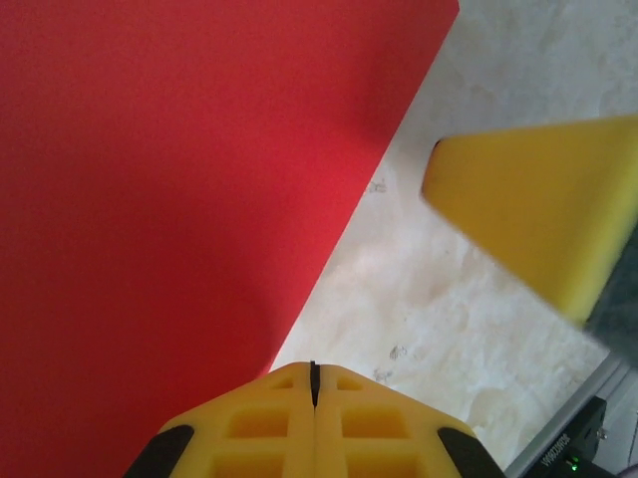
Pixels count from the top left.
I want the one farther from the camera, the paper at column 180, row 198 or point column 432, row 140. It would be point column 432, row 140.
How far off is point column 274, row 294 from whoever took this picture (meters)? About 0.112 meters from the camera.
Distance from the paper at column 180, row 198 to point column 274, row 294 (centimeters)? Estimated: 3.9 centimeters.
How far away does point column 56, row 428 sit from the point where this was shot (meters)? It's 0.082 meters away.
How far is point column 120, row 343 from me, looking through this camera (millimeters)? Somewhere near 86 millimeters.
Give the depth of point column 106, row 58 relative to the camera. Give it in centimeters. Roughly 7.4 centimeters.
